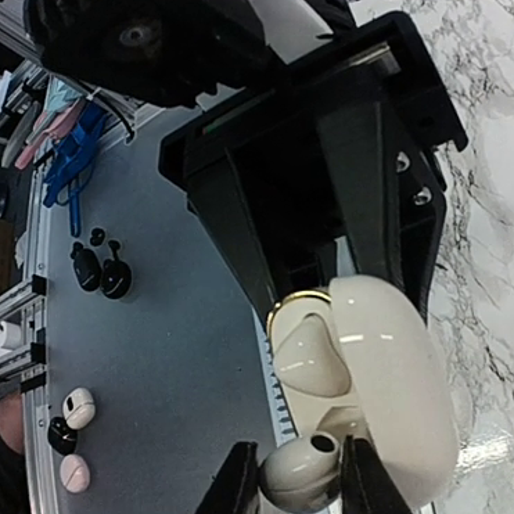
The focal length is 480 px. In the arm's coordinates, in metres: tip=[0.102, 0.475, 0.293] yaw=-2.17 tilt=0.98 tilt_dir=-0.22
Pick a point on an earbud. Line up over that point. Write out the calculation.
Earbud: pixel (299, 475)
Where the gripper would land: (304, 462)
Offset right in the image ~ 0.005 m
Offset up in the image ~ -0.002 m
Image right, in the arm's axes = (cos(yaw), sin(yaw)) = (cos(-2.17), sin(-2.17)) = (-0.564, -0.826)
Image up, in the arm's axes = (-sin(yaw), cos(yaw)) = (0.826, -0.564)
Move = offset right * image right + offset up * image up = 0.005 * (-0.564, -0.826) + (-0.002) * (0.826, -0.564) = (-0.004, -0.003) m
Goal = tip + move = (0.102, 0.475) + (-0.004, -0.003) = (0.098, 0.472) m
Distance to move = sqrt((-0.004)**2 + (-0.003)**2) = 0.005 m
Lined up already (within 0.02 m)? 0.005 < 0.02, so yes
